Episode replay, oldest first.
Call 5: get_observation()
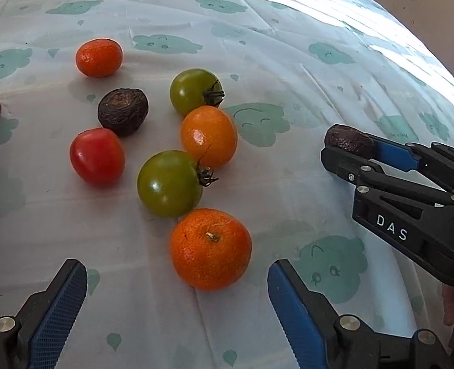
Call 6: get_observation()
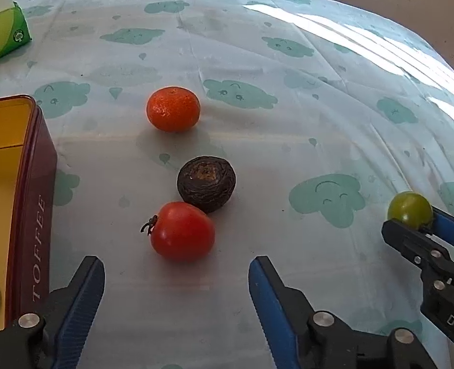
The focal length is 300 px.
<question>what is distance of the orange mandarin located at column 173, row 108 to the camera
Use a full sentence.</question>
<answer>The z-distance from the camera to the orange mandarin located at column 173, row 108 is 19.5 cm.</answer>
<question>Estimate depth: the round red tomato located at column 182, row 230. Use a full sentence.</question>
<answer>Relative to the camera, the round red tomato located at column 182, row 230 sits at a depth of 14.4 cm.</answer>
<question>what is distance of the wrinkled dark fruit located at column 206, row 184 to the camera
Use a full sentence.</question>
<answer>The wrinkled dark fruit located at column 206, row 184 is at a depth of 17.0 cm.</answer>
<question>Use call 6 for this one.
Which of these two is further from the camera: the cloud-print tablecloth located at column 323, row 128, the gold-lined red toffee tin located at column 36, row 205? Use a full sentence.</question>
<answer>Between the cloud-print tablecloth located at column 323, row 128 and the gold-lined red toffee tin located at column 36, row 205, the one lying at greater depth is the cloud-print tablecloth.</answer>
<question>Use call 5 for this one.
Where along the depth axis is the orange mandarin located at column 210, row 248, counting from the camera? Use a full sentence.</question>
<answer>The scene depth at the orange mandarin located at column 210, row 248 is 13.0 cm.</answer>
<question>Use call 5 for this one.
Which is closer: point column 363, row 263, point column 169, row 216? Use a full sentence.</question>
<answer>The nearer to the camera, of point column 363, row 263 and point column 169, row 216, is point column 169, row 216.</answer>
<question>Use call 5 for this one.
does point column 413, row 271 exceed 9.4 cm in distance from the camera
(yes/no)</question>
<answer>yes</answer>
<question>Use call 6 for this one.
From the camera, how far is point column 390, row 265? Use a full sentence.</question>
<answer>From where the picture was taken, point column 390, row 265 is about 18.8 cm away.</answer>
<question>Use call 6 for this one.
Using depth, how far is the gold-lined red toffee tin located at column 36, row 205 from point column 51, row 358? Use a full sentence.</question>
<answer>As the crow flies, the gold-lined red toffee tin located at column 36, row 205 to point column 51, row 358 is 9.9 cm.</answer>
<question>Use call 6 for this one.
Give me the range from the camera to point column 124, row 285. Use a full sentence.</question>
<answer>From the lens, point column 124, row 285 is about 14.7 cm away.</answer>
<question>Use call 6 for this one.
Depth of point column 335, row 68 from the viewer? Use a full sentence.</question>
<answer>Point column 335, row 68 appears at a camera distance of 32.8 cm.</answer>
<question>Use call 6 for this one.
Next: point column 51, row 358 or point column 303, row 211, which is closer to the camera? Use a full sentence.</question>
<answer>From the camera's viewpoint, the closer of point column 51, row 358 and point column 303, row 211 is point column 51, row 358.</answer>
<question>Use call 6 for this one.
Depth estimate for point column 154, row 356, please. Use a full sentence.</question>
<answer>The image puts point column 154, row 356 at a depth of 12.9 cm.</answer>
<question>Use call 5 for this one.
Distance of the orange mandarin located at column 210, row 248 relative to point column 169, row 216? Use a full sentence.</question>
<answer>The real-world distance between point column 169, row 216 and the orange mandarin located at column 210, row 248 is approximately 3.3 cm.</answer>
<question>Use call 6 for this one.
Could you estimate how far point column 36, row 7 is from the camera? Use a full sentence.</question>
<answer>Relative to the camera, point column 36, row 7 sits at a depth of 31.8 cm.</answer>
